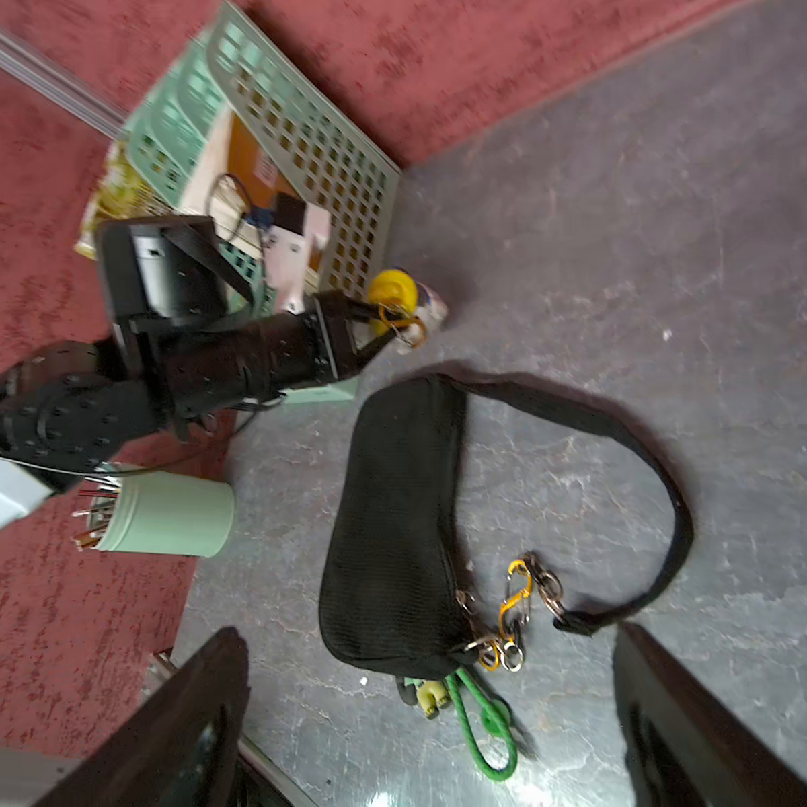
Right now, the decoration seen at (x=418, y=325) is 14in from the gripper tips.
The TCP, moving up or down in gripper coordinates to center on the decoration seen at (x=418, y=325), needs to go 2in down.
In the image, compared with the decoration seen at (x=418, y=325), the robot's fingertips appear lower.
